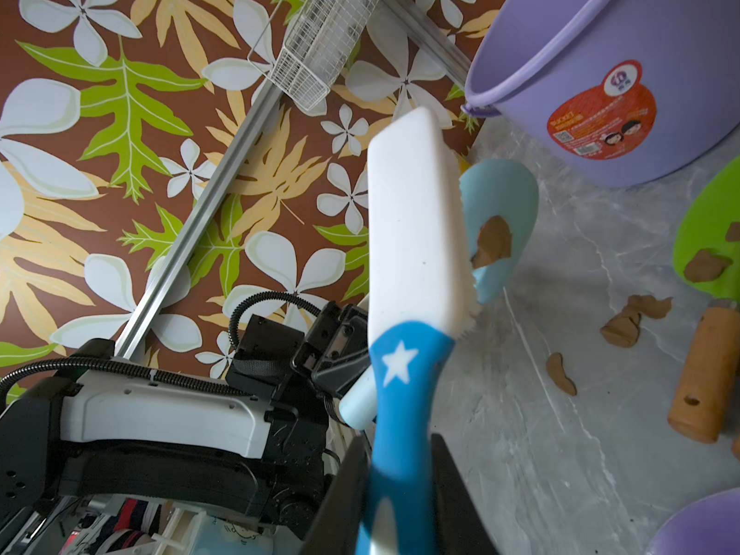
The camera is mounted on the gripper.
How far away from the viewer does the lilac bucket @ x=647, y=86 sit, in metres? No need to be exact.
0.22
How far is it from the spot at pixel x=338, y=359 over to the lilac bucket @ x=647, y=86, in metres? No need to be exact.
0.30
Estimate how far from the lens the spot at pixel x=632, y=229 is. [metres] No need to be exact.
0.28
